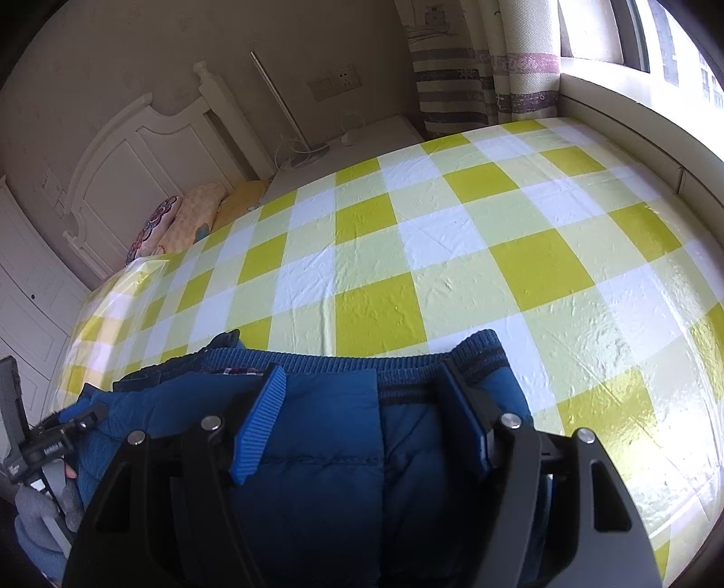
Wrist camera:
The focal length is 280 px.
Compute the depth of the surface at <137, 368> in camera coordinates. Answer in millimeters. 268 mm
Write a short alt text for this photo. Gripper over clothing on a checked surface
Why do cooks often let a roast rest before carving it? Resting helps the meat hold on to its juices when it is cut.
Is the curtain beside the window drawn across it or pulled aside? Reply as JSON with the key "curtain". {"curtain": "pulled aside"}
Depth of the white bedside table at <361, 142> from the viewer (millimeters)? 784 mm
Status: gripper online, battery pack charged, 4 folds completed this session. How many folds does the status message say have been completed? The status message says 4 folds have been completed.
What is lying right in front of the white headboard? Patterned and yellow pillows or cushions
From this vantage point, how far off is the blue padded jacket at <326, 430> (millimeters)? 121 mm
